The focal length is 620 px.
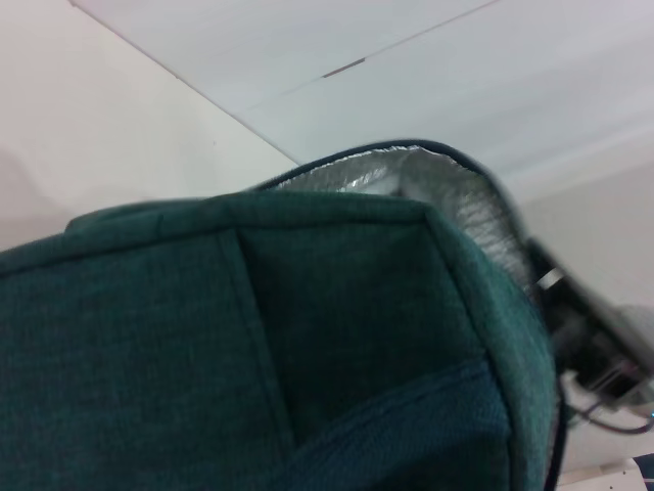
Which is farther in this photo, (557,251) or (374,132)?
(557,251)

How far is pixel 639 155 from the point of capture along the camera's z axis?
1292 mm

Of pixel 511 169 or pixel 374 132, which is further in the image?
pixel 511 169

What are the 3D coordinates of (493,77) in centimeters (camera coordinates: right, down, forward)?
(19.6, -19.4, 70.7)

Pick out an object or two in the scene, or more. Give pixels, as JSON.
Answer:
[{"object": "bag", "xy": [257, 349]}]

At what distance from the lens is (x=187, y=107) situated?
0.562 metres

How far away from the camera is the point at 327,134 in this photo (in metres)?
0.754

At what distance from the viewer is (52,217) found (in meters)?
0.330

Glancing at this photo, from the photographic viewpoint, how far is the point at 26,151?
1.075ft

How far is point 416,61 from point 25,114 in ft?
1.311

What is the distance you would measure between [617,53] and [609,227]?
83.1 cm

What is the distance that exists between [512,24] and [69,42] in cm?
40.1

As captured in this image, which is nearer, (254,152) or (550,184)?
(254,152)

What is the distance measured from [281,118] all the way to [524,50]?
267mm

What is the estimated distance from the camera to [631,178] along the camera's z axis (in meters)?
1.451

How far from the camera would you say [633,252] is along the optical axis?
1.461 meters

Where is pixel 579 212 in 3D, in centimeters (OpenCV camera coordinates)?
(61.3, -8.6, 148.0)

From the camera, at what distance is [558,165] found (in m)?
1.187
